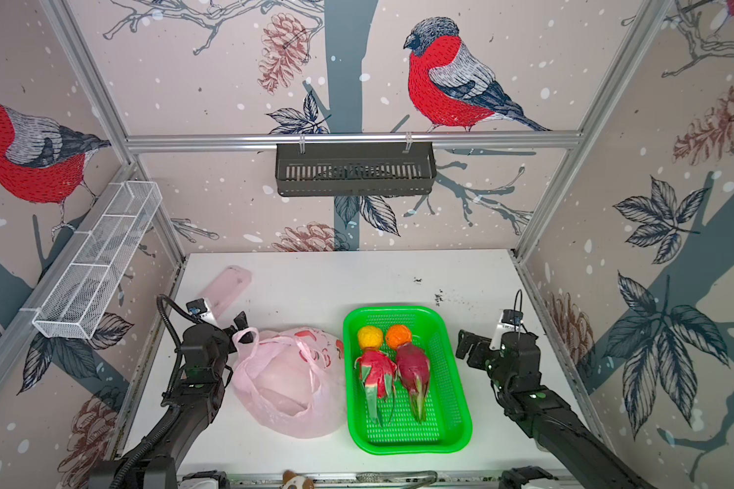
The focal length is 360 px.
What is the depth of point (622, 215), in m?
0.828
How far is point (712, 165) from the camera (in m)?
0.622
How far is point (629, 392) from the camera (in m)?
0.819
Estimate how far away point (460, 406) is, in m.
0.807
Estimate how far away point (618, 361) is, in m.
0.847
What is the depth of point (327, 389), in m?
0.764
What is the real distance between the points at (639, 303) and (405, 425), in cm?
58.0
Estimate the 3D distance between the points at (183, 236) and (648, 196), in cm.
127.3
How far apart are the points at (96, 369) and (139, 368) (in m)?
0.177
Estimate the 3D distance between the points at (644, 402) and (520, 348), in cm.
40.0
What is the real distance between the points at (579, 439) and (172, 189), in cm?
114.7
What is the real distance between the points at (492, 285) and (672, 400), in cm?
53.0
